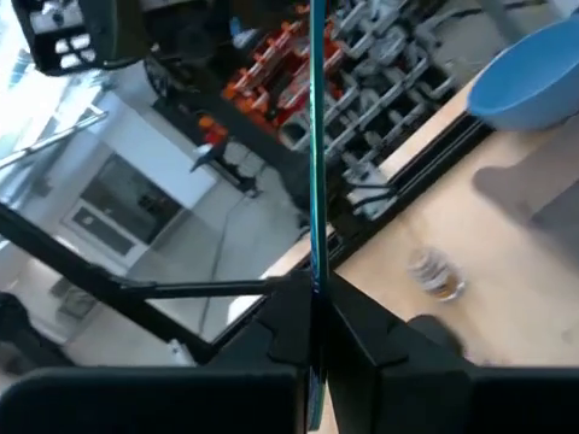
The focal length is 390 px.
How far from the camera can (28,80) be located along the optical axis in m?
3.935

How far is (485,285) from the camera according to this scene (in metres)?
0.402

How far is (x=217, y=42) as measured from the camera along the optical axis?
24.6 centimetres

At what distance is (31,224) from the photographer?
1.938ft

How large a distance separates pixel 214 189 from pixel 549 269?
449.8 cm

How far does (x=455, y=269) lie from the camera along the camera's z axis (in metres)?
0.428

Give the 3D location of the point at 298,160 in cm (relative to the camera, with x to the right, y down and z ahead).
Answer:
(1.2, -8.4, 58.8)

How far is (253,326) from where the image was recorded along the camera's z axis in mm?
71

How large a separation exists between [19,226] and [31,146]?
4460 millimetres

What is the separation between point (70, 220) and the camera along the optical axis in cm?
449.1

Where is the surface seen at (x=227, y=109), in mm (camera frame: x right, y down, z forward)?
(-95, -163, 585)

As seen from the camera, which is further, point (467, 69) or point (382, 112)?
point (467, 69)

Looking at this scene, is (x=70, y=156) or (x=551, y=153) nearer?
(x=551, y=153)

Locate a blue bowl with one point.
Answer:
(538,78)

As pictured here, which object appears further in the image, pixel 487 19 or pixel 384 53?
pixel 487 19

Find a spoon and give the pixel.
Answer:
(315, 144)

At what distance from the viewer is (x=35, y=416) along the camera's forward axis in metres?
0.035

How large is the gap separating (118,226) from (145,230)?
0.316 m

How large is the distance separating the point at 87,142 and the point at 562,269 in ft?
15.901
